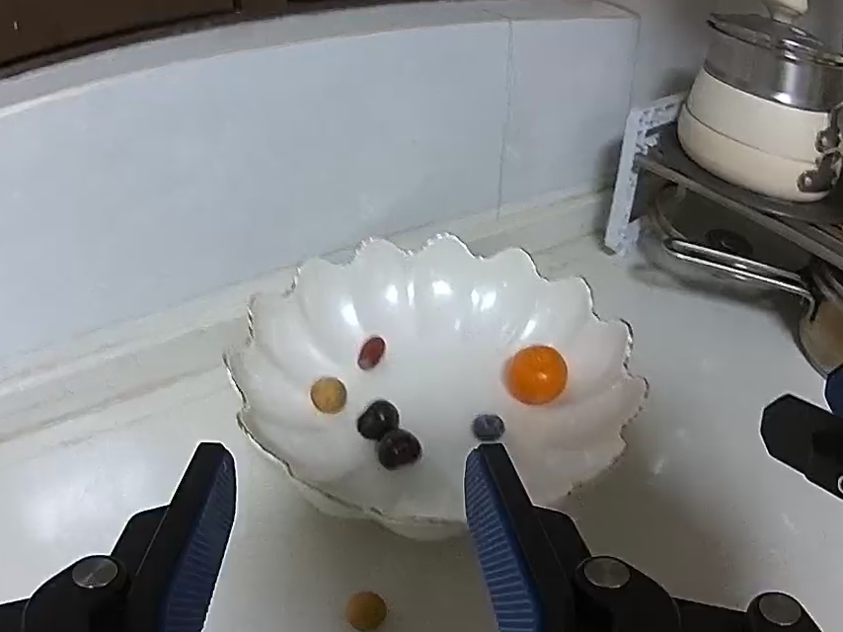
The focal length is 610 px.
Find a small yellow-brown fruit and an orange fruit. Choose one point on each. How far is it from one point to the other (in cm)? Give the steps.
Small yellow-brown fruit: at (364, 611), depth ≈ 30.2 cm
Orange fruit: at (537, 374), depth ≈ 41.7 cm
Offset across the image ≈ 17.2 cm
Depth offset = 41.7 − 30.2 = 11.5 cm
Distance = √(offset across the image² + depth offset²) = √(17.2² + 11.5²) = 20.7 cm
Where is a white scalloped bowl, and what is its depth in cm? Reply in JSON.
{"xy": [436, 305], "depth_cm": 50.2}
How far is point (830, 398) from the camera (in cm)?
14.7
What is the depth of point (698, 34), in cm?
58.0
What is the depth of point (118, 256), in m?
0.42
